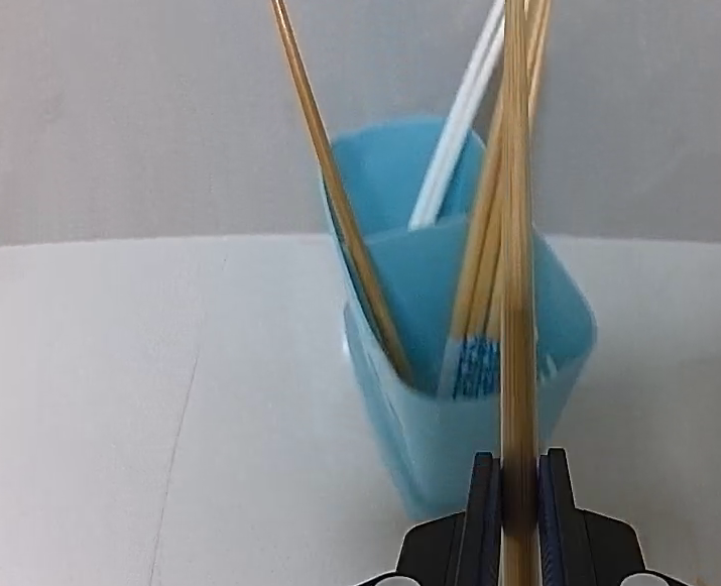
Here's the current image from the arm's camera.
depth at the blue utensil holder at [440, 444] (centimetres): 22.7
lens-to-brown chopstick at [516, 231] distance (centimetres): 13.5
the spot at pixel [390, 436] z distance from camera (centimetres): 30.3
the spot at pixel [80, 218] to the spot at pixel [674, 502] dist (centimetres): 45.2
the brown chopstick at [516, 231] / the spot at pixel [616, 56] distance (centimetres): 23.8
the spot at pixel [701, 219] range from camera (centimetres): 39.0
the spot at pixel [318, 129] camera range (centimetres): 24.4
range to the spot at pixel [674, 502] (centimetres): 29.1
